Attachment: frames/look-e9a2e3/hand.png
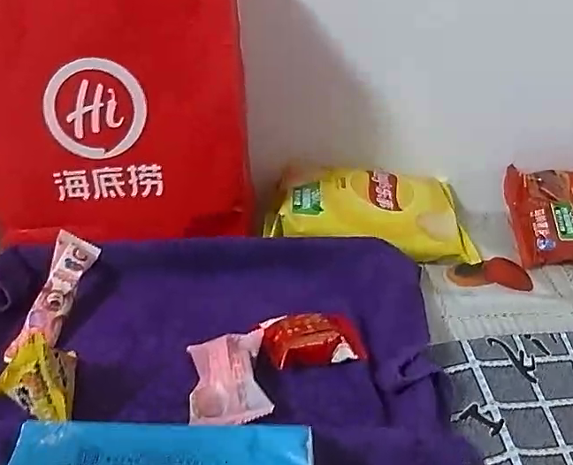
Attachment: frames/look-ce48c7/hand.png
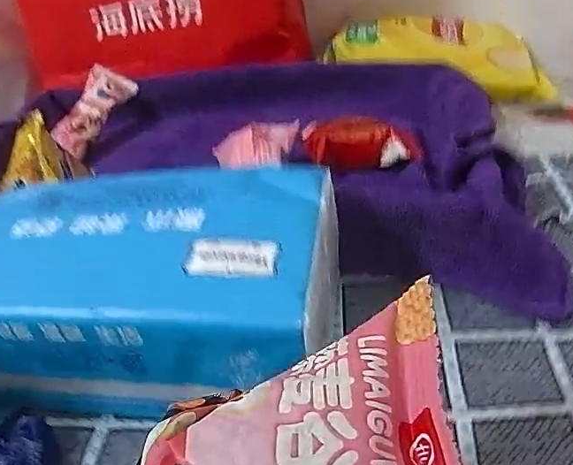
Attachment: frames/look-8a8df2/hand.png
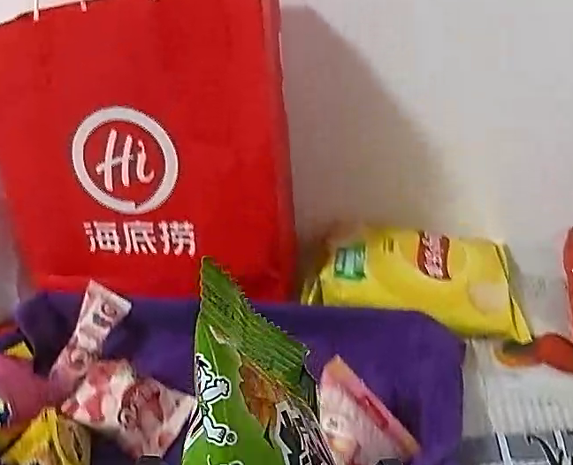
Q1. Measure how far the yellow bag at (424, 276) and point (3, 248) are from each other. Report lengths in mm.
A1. 373 mm

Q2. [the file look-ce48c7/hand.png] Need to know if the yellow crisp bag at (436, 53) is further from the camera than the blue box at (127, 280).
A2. yes

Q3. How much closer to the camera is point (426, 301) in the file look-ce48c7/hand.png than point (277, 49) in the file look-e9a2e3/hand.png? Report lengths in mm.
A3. 393 mm

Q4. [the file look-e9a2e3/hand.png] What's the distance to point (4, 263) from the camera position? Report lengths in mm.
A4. 427 mm

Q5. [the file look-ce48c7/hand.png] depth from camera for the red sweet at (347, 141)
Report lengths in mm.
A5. 300 mm

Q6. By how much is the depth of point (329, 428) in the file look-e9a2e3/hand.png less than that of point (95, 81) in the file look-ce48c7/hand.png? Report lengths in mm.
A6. 129 mm

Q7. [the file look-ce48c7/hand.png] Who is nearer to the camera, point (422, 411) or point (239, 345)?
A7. point (422, 411)

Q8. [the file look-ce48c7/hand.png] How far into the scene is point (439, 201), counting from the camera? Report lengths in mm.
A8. 217 mm

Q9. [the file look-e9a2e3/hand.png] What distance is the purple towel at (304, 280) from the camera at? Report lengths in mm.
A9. 440 mm

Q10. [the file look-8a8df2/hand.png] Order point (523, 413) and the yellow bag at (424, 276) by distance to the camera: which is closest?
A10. point (523, 413)

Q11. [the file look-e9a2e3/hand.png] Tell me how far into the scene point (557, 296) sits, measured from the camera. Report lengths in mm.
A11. 441 mm

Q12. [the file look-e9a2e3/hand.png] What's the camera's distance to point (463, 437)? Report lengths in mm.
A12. 287 mm

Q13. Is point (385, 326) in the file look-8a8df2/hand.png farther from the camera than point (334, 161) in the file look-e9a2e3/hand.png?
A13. no

